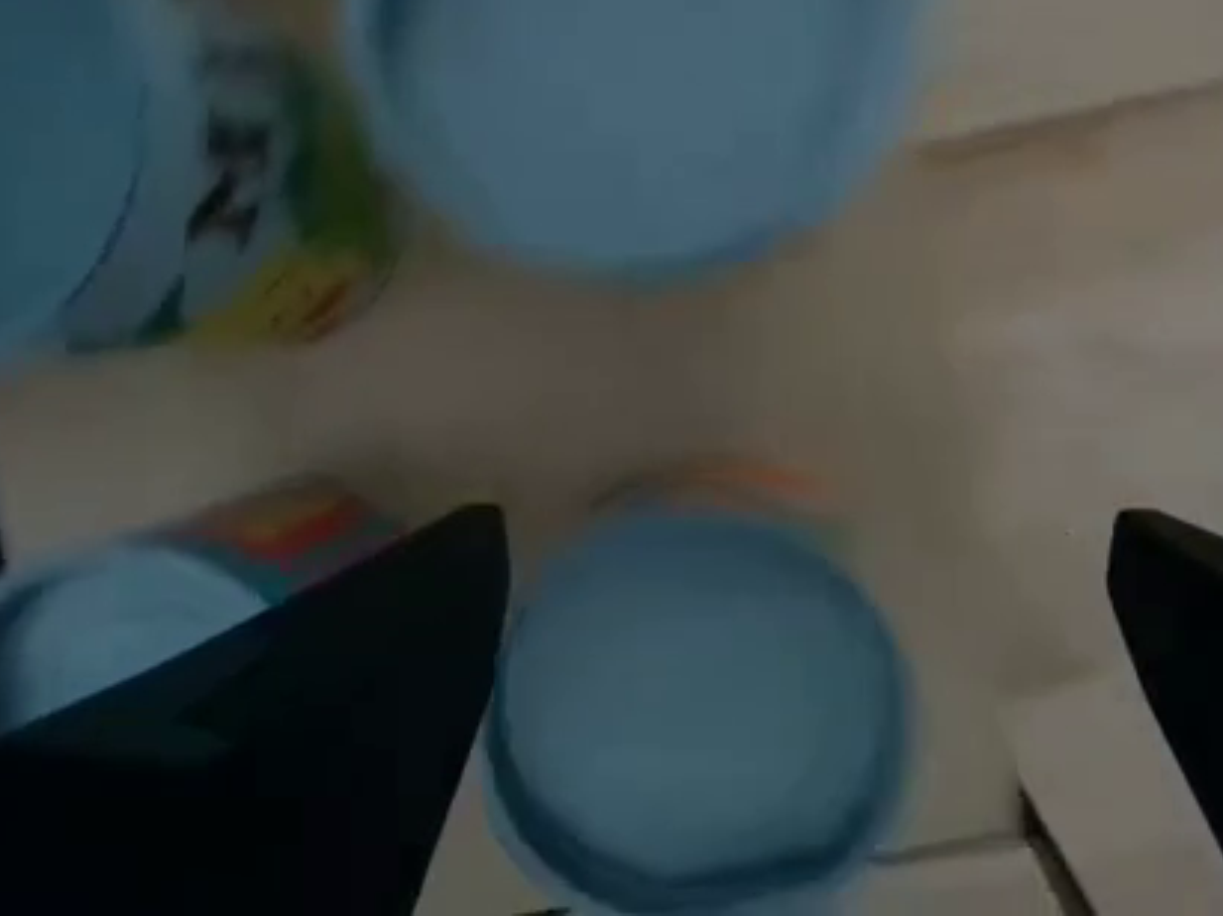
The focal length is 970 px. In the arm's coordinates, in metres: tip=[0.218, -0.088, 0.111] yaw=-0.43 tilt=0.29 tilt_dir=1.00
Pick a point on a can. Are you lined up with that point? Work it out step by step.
Can: pixel (81, 620)
Where the gripper would land: (773, 461)
Error right in the image ≈ -0.109 m
Error up in the image ≈ -0.018 m
Image right, in the arm's axes = (cos(yaw), sin(yaw)) = (cos(-0.43), sin(-0.43)) = (0.909, -0.417)
Image up, in the arm's axes = (-sin(yaw), cos(yaw)) = (0.417, 0.909)
Move = error right * image right + error up * image up = -0.109 * (0.909, -0.417) + (-0.018) * (0.417, 0.909) = (-0.107, 0.029) m
New position = tip + move = (0.218, -0.088) + (-0.107, 0.029) = (0.111, -0.059) m
Length of the move = sqrt((-0.107)^2 + 0.029^2) = 0.111 m
Lined up (within 0.02 m)? 0.111 >= 0.02, so no
